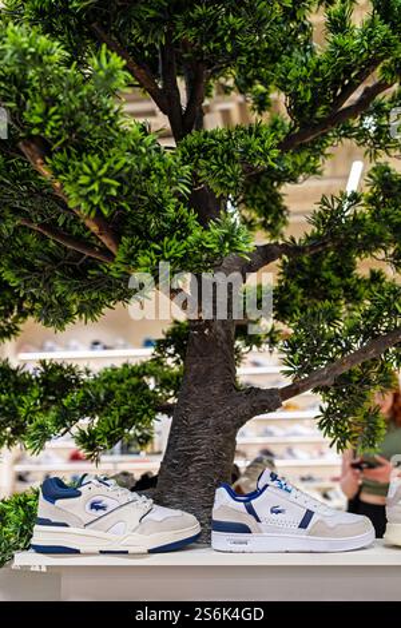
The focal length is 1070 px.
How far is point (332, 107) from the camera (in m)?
2.277
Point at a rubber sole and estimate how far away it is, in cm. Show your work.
Position in the image: (108, 541)
Opposite edges: (31, 541), (195, 540)
Size in the image = sqrt((195 - 31)^2 + (541 - 540)^2) = 164 px
Actual size: about 29.7 cm
Depth = focal length * actual size / size in the image = 1070 * 29.7 / 164 = 193.8 cm
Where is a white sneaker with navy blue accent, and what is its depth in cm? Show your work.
Position in the image: (106, 520)
Opposite edges: (38, 513), (199, 529)
Size in the image = sqrt((199 - 38)^2 + (529 - 513)^2) = 162 px
Actual size: about 29.5 cm
Depth = focal length * actual size / size in the image = 1070 * 29.5 / 162 = 194.8 cm
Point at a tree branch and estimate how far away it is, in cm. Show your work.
Position in the image: (91, 222)
Opposite edges: (23, 140), (116, 251)
Size in the image = sqrt((116 - 23)^2 + (251 - 140)^2) = 145 px
Actual size: about 24.5 cm
Depth = focal length * actual size / size in the image = 1070 * 24.5 / 145 = 180.8 cm
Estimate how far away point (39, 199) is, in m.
1.921
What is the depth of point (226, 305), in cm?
217.9
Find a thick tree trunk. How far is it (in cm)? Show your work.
Position in the image: (201, 422)
Opposite edges: (203, 537), (217, 321)
Size in the image = sqrt((217 - 203)^2 + (537 - 321)^2) = 216 px
Actual size: about 44.1 cm
Depth = focal length * actual size / size in the image = 1070 * 44.1 / 216 = 218.5 cm
